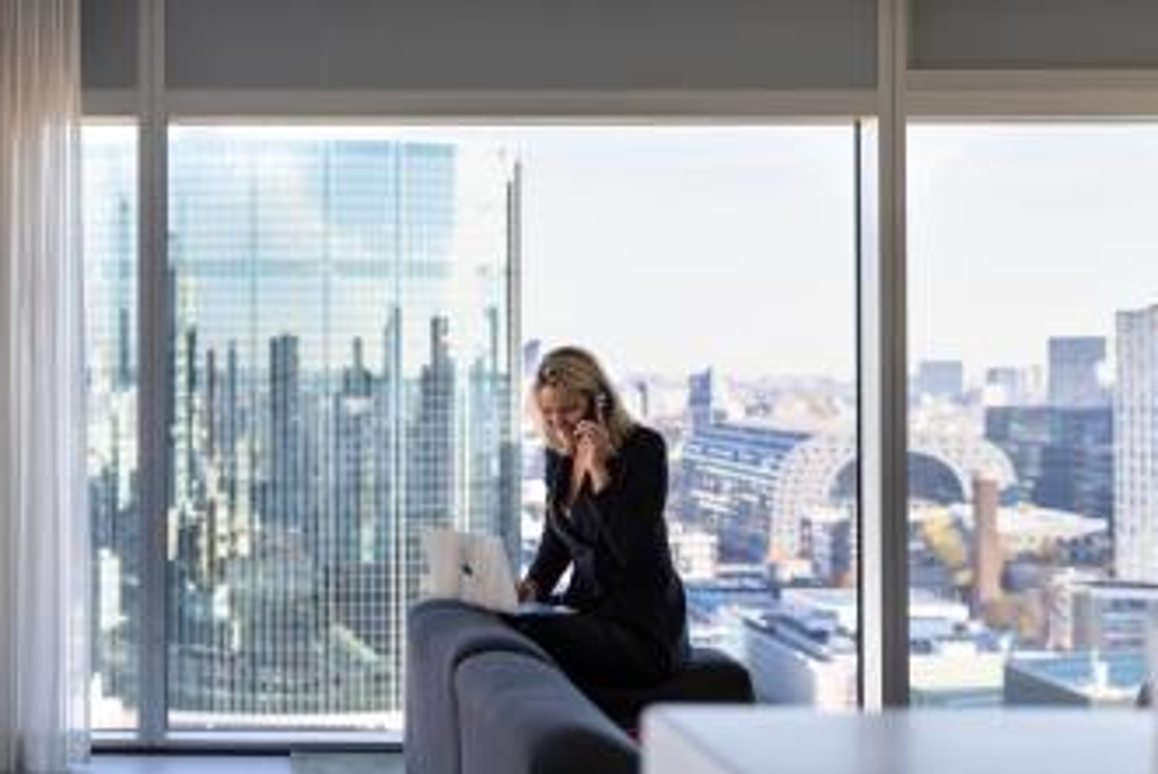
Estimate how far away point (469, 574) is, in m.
4.832
